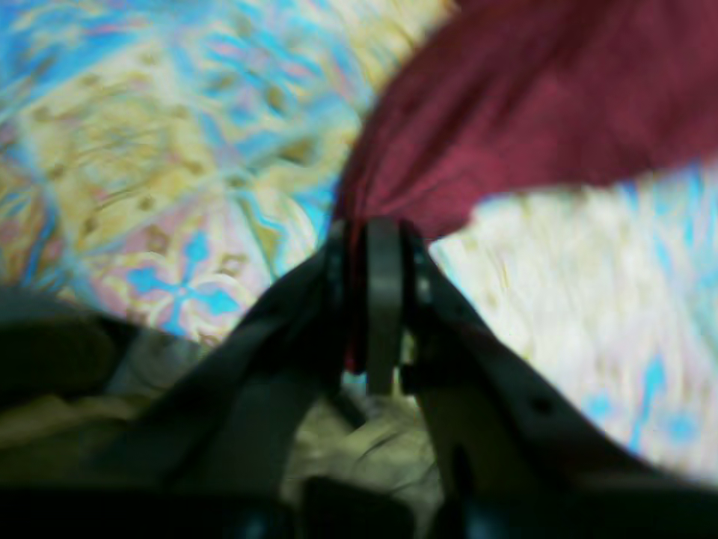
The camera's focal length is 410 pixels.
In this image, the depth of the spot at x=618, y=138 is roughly 8.0 inches.
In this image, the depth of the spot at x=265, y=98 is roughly 8.7 inches.
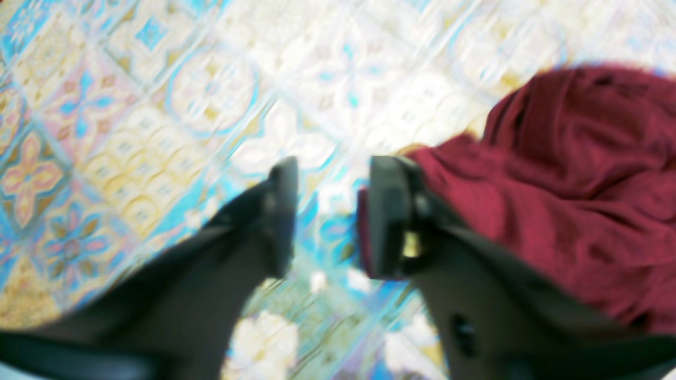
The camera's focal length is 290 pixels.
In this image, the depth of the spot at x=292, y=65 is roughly 9.7 inches.
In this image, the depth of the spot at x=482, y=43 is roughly 9.0 inches.
